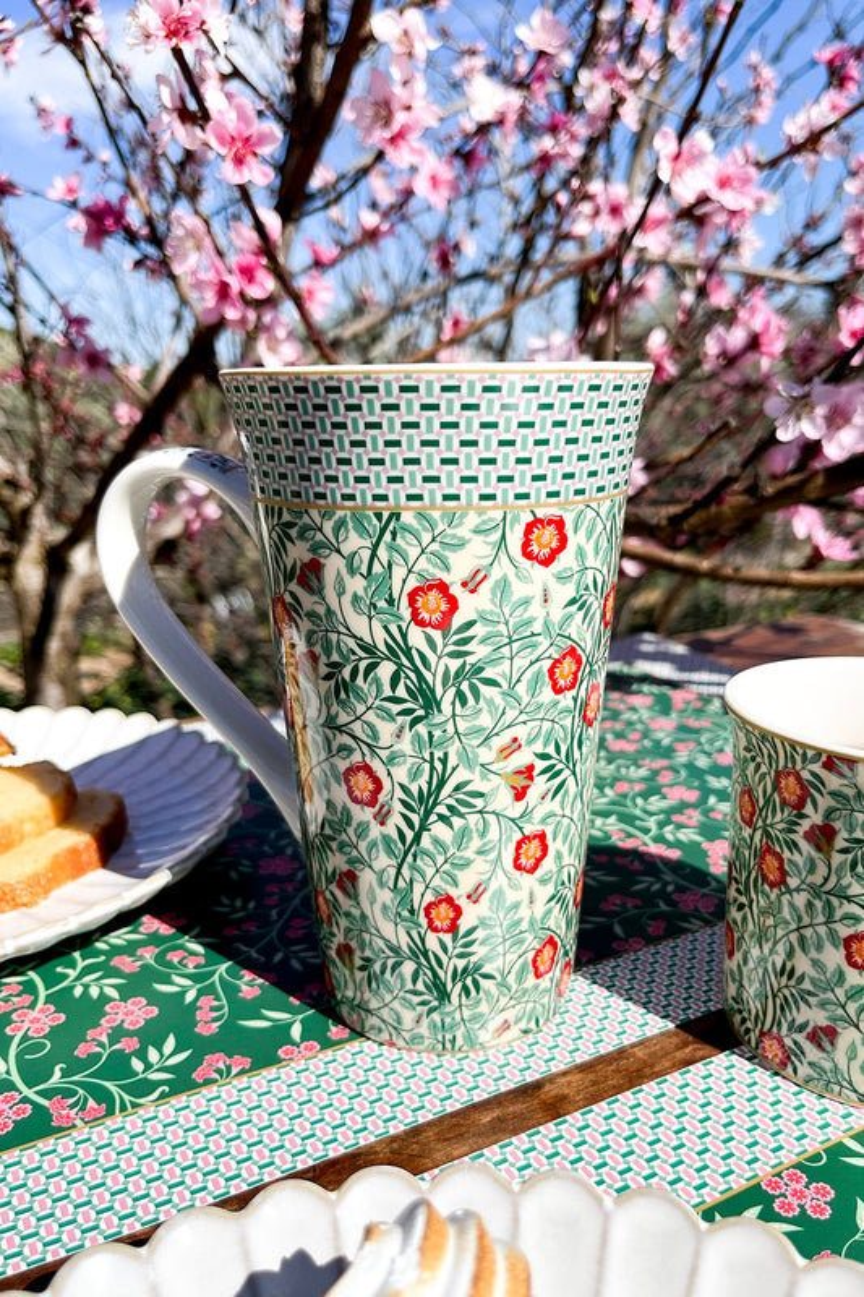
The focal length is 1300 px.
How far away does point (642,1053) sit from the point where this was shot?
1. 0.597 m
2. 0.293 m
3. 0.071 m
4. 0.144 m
2.
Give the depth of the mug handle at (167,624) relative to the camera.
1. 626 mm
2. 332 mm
2.
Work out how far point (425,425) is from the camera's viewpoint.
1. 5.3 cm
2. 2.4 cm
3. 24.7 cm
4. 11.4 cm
3.
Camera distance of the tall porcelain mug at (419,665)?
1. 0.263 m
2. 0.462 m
1.
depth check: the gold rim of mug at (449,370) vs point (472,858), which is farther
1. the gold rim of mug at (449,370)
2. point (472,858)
2.
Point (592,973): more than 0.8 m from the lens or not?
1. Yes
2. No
2.
